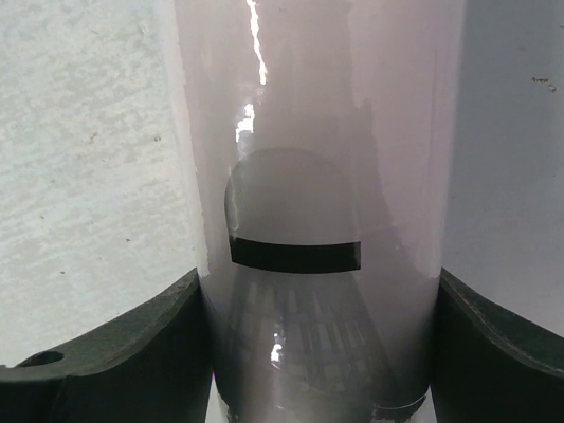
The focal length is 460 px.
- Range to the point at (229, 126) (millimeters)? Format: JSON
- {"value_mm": 90}
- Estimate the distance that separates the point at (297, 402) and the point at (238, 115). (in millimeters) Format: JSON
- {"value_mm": 67}
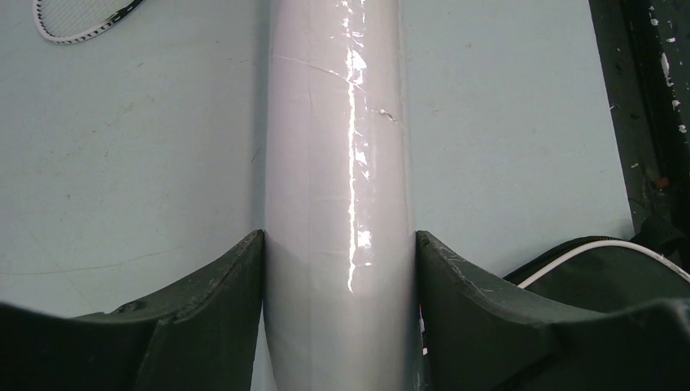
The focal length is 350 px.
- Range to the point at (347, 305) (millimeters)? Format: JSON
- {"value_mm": 110}
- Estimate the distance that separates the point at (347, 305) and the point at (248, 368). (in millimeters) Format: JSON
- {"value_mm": 39}
